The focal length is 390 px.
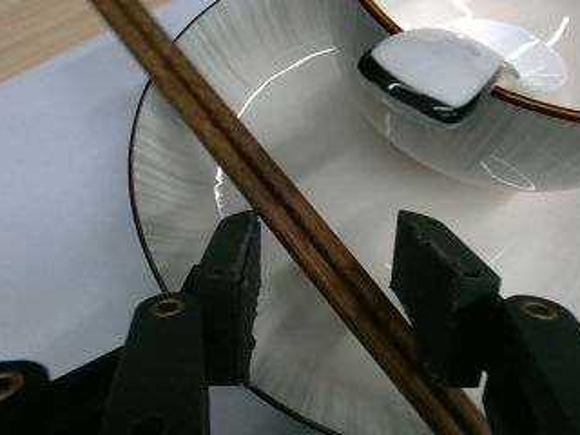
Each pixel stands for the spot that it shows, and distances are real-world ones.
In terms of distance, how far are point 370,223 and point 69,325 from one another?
0.104 metres

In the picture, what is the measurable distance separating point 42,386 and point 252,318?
3.7 cm

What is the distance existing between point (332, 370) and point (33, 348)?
9.4 centimetres

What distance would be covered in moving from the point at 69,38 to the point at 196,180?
0.443ft

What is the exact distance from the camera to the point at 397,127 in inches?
4.06

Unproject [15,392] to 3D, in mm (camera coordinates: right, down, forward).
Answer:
(-36, 23, 52)

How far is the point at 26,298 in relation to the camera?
0.130m

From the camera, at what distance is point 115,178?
0.148 metres

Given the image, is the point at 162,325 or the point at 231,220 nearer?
the point at 162,325

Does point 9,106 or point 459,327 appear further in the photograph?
point 9,106

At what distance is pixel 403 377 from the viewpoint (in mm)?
82

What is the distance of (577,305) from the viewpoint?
0.394ft

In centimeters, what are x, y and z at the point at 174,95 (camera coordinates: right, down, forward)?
(-3.7, -3.9, 12.7)

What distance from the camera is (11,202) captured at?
5.67 inches

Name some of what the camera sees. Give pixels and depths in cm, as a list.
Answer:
- white ceramic spoon [439, 77]: 5.4 cm

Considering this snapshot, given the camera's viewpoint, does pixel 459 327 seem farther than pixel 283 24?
No

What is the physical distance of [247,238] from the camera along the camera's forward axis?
0.278ft

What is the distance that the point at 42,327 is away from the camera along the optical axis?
12.7cm
